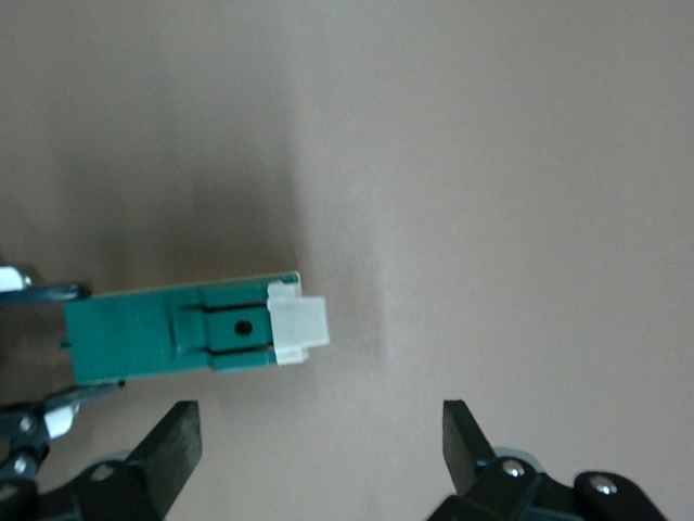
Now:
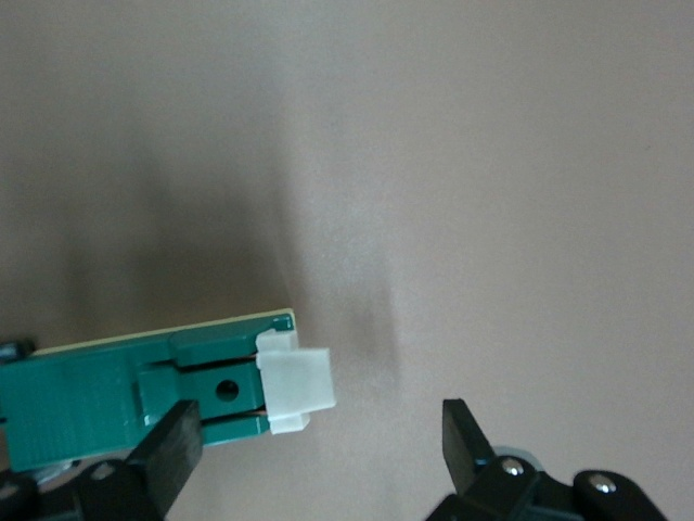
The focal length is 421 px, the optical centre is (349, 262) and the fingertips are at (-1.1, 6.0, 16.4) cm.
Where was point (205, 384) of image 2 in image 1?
[226, 323]
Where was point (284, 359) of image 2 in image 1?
[289, 304]
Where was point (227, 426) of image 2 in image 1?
[242, 356]
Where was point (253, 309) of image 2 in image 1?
[266, 270]
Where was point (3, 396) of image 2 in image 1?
[69, 327]
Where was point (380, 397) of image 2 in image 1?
[370, 351]
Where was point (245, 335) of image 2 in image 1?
[259, 285]
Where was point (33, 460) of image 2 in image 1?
[91, 377]
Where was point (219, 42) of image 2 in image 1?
[245, 47]
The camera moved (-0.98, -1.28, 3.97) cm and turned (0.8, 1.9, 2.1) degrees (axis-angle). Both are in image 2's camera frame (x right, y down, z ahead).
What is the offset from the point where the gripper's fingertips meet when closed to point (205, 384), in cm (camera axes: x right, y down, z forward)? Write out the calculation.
Match in image 1: (226, 323)
Lens distortion: small
With the camera's turn undone = (226, 323) rotated by (-0.8, -1.9, -2.1) degrees = (213, 334)
Parallax in y = 334 − 384 = -50 px
Pixels from centre = 334 − 262 = 72 px
Depth = (focal length × move down − pixels from centre × move ahead) / parallax = (421 × (-1.28) − 72 × 3.97) / (-50) = (-538.88 − 285.84) / (-50) = -824.72 / (-50) = 16.5 cm
Right of the camera = (x − centre x) × depth / focal length = (205 − 349) × 16.5 / 421 = -5.6 cm
Down from the camera = (y − centre y) × depth / focal length = (384 − 262) × 16.5 / 421 = 4.8 cm
Offset = (right, down, depth) − fingertips = (-5.6, 4.8, 16.5) − (-1.1, 6.0, 16.4) = (-4.5, -1.2, 0.1) cm
Between the fingers? maybe
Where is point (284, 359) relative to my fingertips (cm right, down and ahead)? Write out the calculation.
Match in image 1: (289, 304)
Lens distortion: small
With the camera's turn undone = (289, 304) rotated by (-0.8, -1.9, -2.1) degrees = (276, 313)
Parallax in y = 313 − 359 = -46 px
Pixels from centre = 313 − 262 = 51 px
Depth = (focal length × move down − pixels from centre × move ahead) / parallax = (421 × (-1.28) − 51 × 3.97) / (-46) = (-538.88 − 202.47) / (-46) = -741.35 / (-46) = 16.1 cm
Right of the camera = (x − centre x) × depth / focal length = (284 − 349) × 16.1 / 421 = -2.5 cm
Down from the camera = (y − centre y) × depth / focal length = (359 − 262) × 16.1 / 421 = 3.7 cm
Offset = (right, down, depth) − fingertips = (-2.5, 3.7, 16.1) − (-1.1, 6.0, 16.4) = (-1.4, -2.3, -0.3) cm
Between the fingers? no
